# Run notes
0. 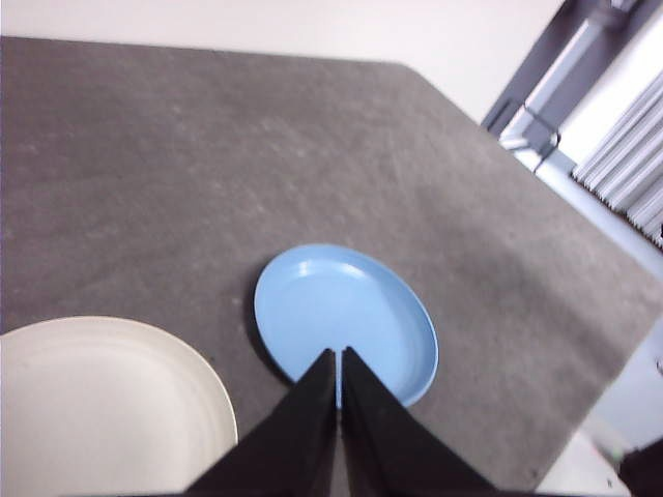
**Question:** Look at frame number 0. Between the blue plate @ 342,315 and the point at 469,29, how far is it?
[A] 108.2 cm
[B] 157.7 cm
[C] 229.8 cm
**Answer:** A

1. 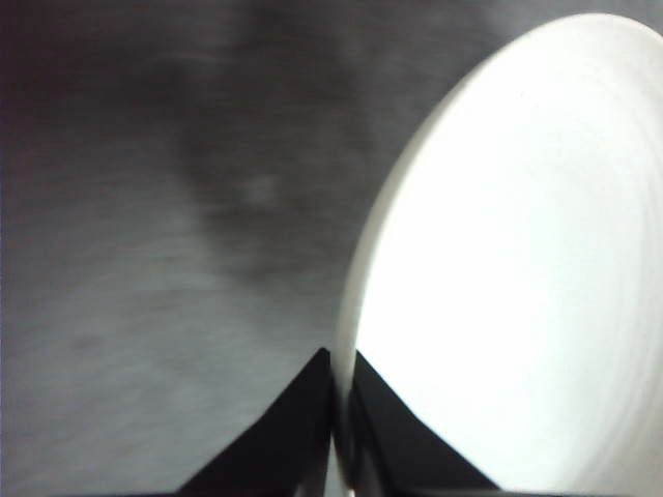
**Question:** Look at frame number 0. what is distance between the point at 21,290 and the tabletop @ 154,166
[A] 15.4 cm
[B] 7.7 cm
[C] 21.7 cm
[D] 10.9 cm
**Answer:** C

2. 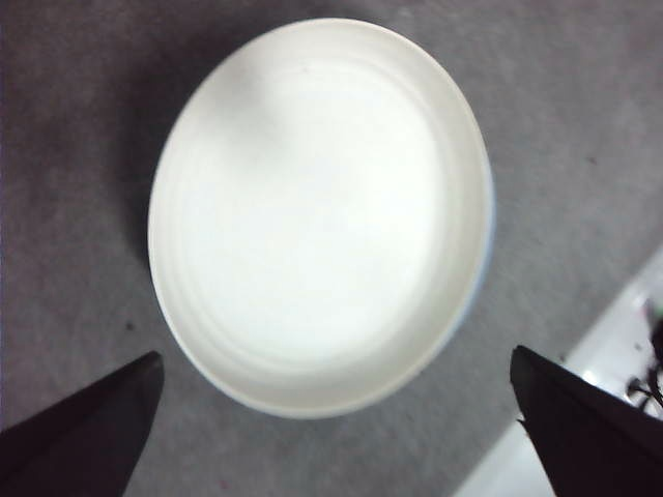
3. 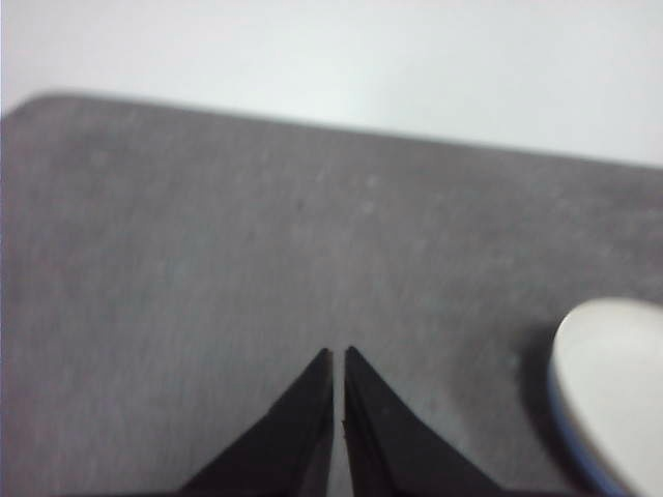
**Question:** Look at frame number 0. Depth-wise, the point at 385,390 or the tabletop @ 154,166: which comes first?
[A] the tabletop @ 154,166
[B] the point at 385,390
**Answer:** B

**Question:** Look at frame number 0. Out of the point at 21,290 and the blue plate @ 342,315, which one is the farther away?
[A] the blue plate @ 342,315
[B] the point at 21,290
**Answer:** A

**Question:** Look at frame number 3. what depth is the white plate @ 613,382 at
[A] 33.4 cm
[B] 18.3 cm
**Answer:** A

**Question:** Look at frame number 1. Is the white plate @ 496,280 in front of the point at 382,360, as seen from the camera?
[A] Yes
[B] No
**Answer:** B

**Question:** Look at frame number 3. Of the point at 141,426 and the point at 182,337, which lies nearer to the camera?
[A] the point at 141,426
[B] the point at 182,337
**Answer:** A

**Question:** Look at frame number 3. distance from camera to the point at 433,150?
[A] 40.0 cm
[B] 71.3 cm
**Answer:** B

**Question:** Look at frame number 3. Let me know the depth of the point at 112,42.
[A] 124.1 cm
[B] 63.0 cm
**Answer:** B

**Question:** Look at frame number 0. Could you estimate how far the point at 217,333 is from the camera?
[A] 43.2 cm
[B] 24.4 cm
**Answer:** A

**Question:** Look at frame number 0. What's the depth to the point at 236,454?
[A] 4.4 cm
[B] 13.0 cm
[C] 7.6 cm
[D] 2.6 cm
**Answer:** C

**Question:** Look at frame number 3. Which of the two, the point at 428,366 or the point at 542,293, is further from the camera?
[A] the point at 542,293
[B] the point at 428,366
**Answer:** A

